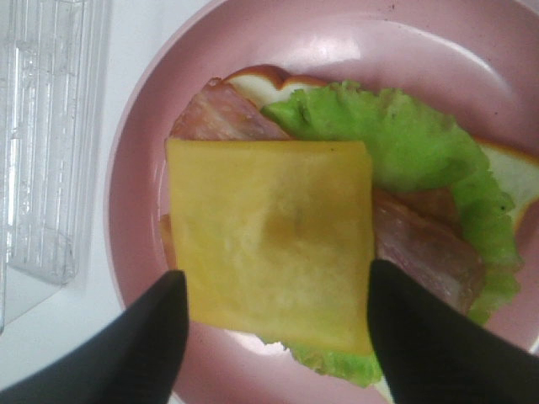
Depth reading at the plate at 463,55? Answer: 152 millimeters
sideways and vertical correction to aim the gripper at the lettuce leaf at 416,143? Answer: 51 millimeters to the right and 34 millimeters up
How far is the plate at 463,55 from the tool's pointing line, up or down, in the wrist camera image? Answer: 62 millimeters up
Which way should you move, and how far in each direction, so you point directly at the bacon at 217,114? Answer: 19 millimeters to the left and 39 millimeters up
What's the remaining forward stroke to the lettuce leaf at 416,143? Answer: 37 millimeters
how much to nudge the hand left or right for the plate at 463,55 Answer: 70 millimeters to the right
